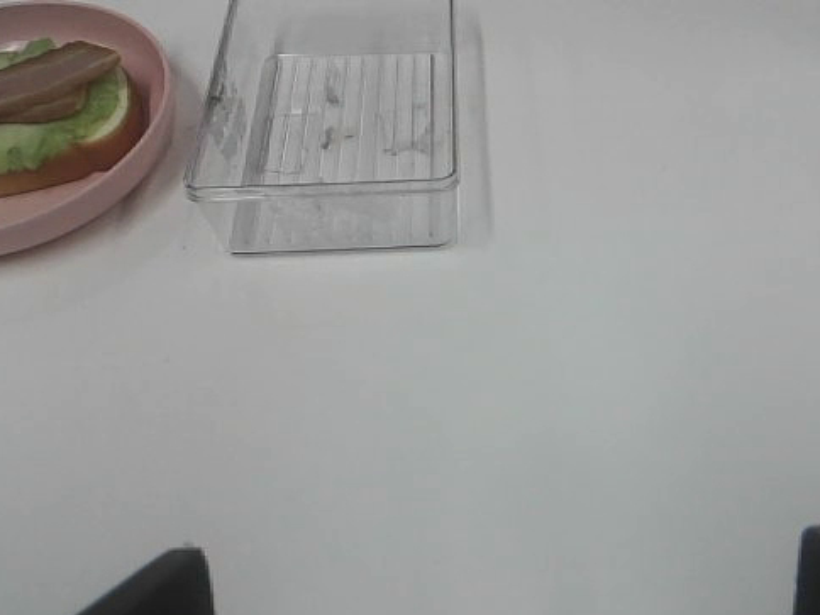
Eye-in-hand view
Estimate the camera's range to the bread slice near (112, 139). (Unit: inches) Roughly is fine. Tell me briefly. The bread slice near (112, 139) lies at roughly 19in from the camera.
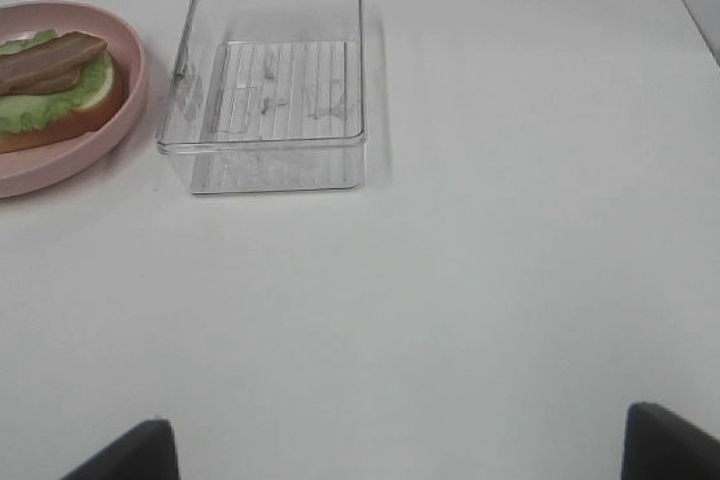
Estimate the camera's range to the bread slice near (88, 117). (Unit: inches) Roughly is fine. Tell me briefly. The bread slice near (88, 117) lies at roughly 18in from the camera.
